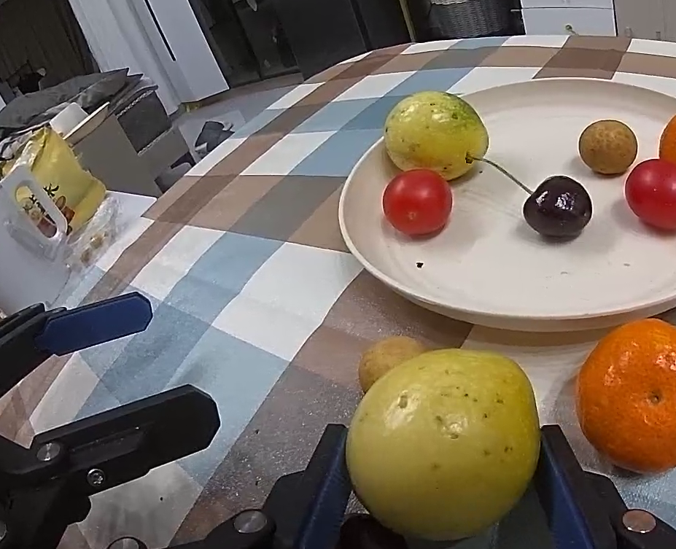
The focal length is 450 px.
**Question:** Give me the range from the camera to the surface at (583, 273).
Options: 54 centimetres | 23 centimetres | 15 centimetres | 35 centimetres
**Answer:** 15 centimetres

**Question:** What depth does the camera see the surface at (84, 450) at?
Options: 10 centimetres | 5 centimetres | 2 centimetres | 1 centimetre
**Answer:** 10 centimetres

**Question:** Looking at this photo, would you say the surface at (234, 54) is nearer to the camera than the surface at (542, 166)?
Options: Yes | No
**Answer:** No

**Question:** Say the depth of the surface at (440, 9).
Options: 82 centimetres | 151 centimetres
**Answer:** 151 centimetres

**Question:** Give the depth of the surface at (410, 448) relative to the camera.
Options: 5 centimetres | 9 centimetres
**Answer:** 9 centimetres

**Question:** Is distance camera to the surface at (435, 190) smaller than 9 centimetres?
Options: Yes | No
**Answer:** No

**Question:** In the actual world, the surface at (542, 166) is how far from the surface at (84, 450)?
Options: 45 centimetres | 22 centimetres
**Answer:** 22 centimetres

